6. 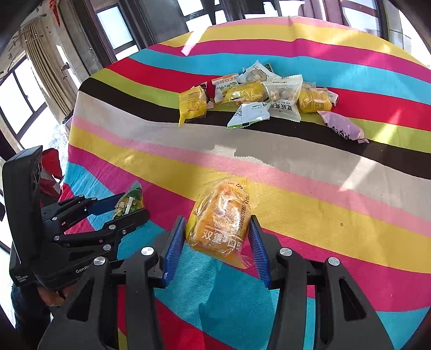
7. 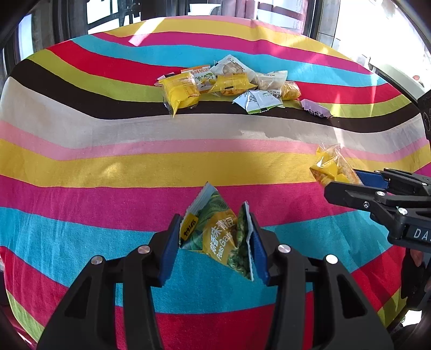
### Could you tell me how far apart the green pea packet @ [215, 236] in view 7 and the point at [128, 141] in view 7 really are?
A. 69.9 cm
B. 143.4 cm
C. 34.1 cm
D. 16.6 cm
D

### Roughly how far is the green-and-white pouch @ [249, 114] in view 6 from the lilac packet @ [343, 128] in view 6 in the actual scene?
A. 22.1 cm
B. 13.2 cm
B

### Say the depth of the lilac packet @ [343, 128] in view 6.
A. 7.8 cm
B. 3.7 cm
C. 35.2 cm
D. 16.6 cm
D

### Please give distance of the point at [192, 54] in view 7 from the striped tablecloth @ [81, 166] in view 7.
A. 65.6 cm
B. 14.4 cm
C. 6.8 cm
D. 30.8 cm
D

